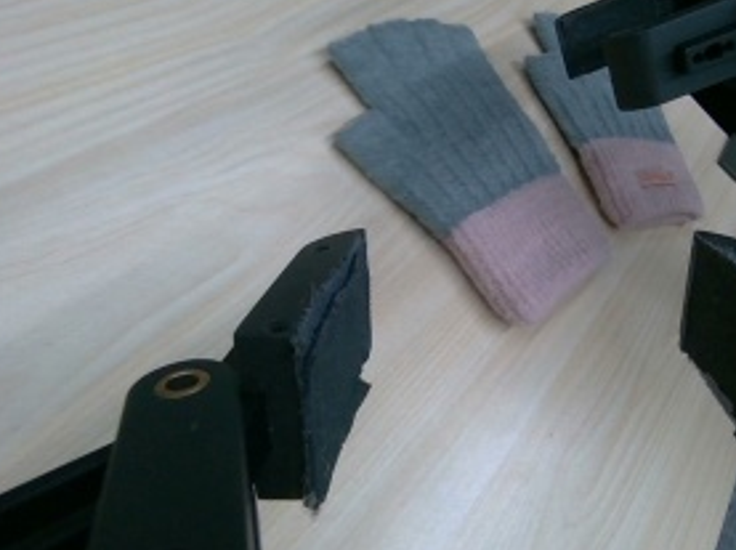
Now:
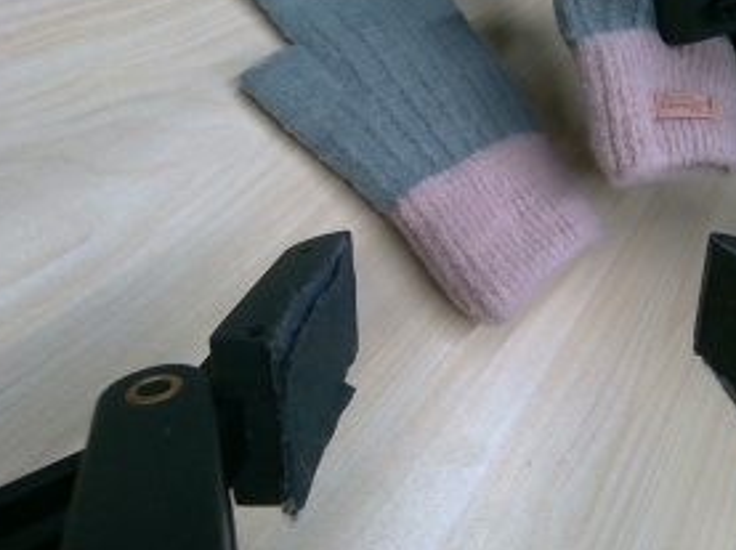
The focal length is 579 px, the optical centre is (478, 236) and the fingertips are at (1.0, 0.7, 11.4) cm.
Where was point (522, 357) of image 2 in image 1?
[545, 353]
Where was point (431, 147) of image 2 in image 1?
[476, 188]
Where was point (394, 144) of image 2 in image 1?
[448, 186]
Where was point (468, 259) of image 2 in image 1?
[505, 275]
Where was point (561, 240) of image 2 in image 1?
[577, 261]
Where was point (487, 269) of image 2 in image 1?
[519, 283]
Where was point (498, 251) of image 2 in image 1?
[527, 269]
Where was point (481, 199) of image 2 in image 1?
[514, 229]
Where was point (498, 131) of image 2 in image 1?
[528, 174]
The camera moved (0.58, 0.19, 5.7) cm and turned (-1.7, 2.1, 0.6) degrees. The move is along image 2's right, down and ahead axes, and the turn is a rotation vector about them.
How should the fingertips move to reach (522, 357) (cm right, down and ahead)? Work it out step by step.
Same point in image 1: (545, 353)
Lens distortion: small
With the camera's turn undone = (545, 353) rotated by (1.7, -2.1, -0.6) degrees = (524, 334)
Disparity in y = 334 − 357 = -23 px
Pixels from centre = 334 − 236 = 98 px
Depth = (focal length × move down − pixels from centre × move ahead) / disparity = (579 × 0.19 − 98 × 5.7) / (-23) = (110.01 − 558.6) / (-23) = -448.59 / (-23) = 19.5 cm
Right of the camera = (x − centre x) × depth / focal length = (522 − 478) × 19.5 / 579 = 1.5 cm
Down from the camera = (y − centre y) × depth / focal length = (357 − 236) × 19.5 / 579 = 4.1 cm
Offset = (right, down, depth) − fingertips = (1.5, 4.1, 19.5) − (1.0, 0.7, 11.4) = (0.5, 3.4, 8.1) cm
If I closed now, would that point be between the fingertips? no
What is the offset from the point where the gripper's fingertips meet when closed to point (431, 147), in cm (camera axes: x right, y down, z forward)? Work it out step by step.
Same point in image 1: (476, 188)
Lens distortion: small
With the camera's turn undone = (476, 188) rotated by (1.7, -2.1, -0.6) degrees = (454, 171)
Disparity in y = 171 − 147 = 24 px
Pixels from centre = 171 − 236 = -65 px
Depth = (focal length × move down − pixels from centre × move ahead) / disparity = (579 × 0.19 − (-65) × 5.7) / 24 = (110.01 − (-370.5)) / 24 = 480.51 / 24 = 20.0 cm
Right of the camera = (x − centre x) × depth / focal length = (431 − 478) × 20.0 / 579 = -1.6 cm
Down from the camera = (y − centre y) × depth / focal length = (147 − 236) × 20.0 / 579 = -3.1 cm
Offset = (right, down, depth) − fingertips = (-1.6, -3.1, 20.0) − (1.0, 0.7, 11.4) = (-2.6, -3.8, 8.6) cm
If I closed now, would that point be between the fingertips? no
